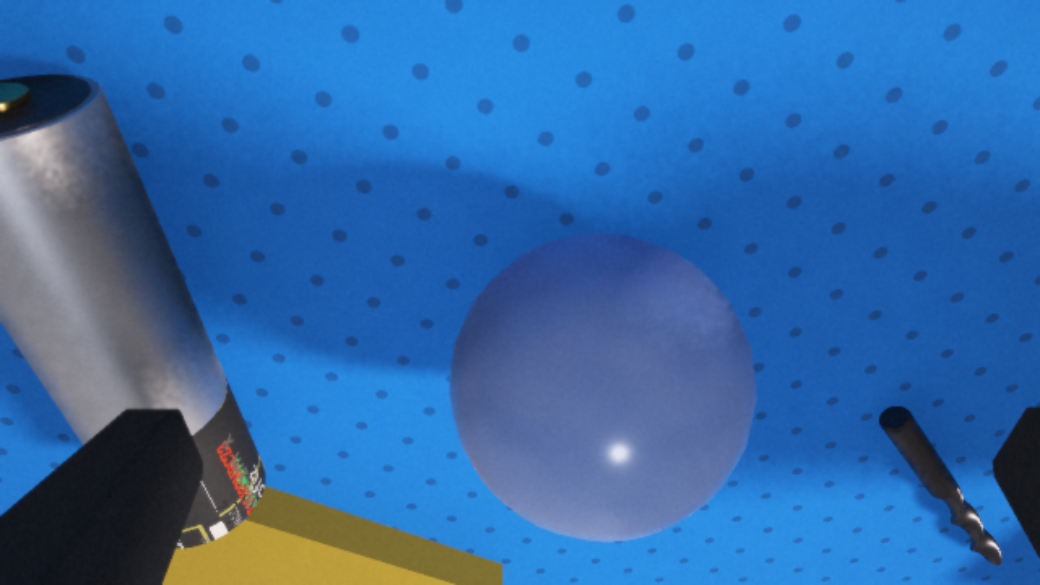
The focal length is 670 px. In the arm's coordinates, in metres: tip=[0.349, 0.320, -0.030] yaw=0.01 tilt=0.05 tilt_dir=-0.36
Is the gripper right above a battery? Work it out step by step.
Battery: pixel (109, 291)
Where the gripper would land: (578, 313)
Error right in the picture ≈ -0.060 m
Error up in the picture ≈ 0.020 m
Picture right, in the arm's axes = (cos(yaw), sin(yaw)) = (cos(0.01), sin(0.01)) = (1.000, 0.010)
Picture up, in the arm's axes = (-sin(yaw), cos(yaw)) = (-0.010, 1.000)
Move = error right × picture right + error up × picture up = -0.060 × (1.000, 0.010) + 0.020 × (-0.010, 1.000) = (-0.060, 0.019) m
New position = tip + move = (0.349, 0.320) + (-0.060, 0.019) = (0.289, 0.339) m
Length of the move = √((-0.060)² + 0.019²) = 0.063 m
Lined up (within 0.02 m)? 0.063 ≥ 0.02, so no
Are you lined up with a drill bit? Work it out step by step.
Drill bit: pixel (936, 478)
Where the gripper would land: (578, 313)
Error right in the picture ≈ 0.071 m
Error up in the picture ≈ -0.041 m
Picture right, in the arm's axes = (cos(yaw), sin(yaw)) = (cos(0.01), sin(0.01)) = (1.000, 0.010)
Picture up, in the arm's axes = (-sin(yaw), cos(yaw)) = (-0.010, 1.000)
Move = error right × picture right + error up × picture up = 0.071 × (1.000, 0.010) + (-0.041) × (-0.010, 1.000) = (0.071, -0.040) m
New position = tip + move = (0.349, 0.320) + (0.071, -0.040) = (0.420, 0.280) m
Length of the move = √(0.071² + (-0.040)²) = 0.081 m
Lined up (within 0.02 m)? 0.081 ≥ 0.02, so no
